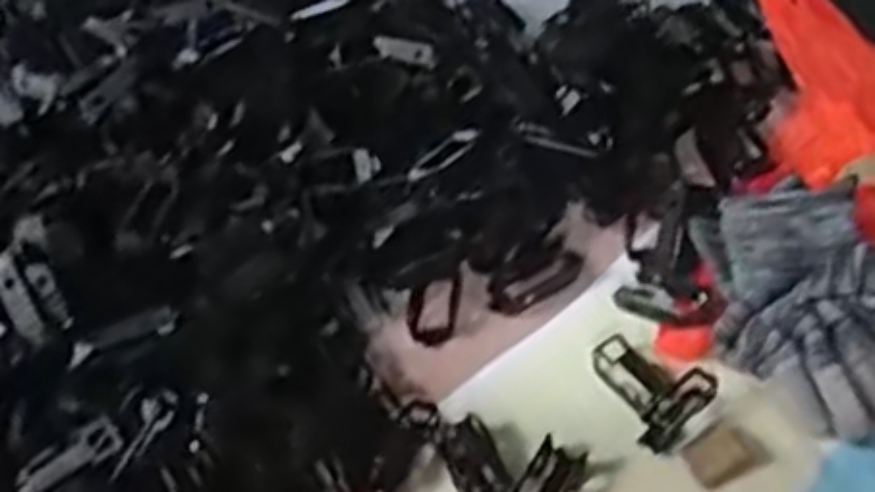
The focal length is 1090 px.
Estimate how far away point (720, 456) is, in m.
0.442
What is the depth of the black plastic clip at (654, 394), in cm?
46.8
